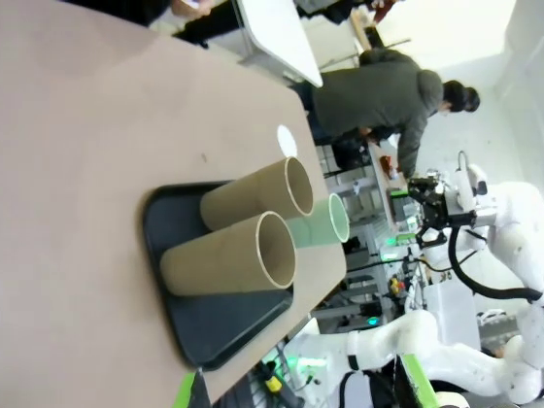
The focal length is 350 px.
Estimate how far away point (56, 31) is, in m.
0.325
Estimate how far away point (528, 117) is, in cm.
342.9
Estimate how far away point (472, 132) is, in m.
4.154
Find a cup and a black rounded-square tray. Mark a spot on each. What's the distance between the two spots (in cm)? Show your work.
Cup: at (199, 259), depth ≈ 36.9 cm
Black rounded-square tray: at (212, 325), depth ≈ 46.4 cm
Difference across the image ≈ 9.5 cm
Depth difference = 46.4 - 36.9 = 9.5 cm
Straight-line distance = √(difference across the image² + depth difference²) = √(9.5² + 9.5²) = 13.4 cm
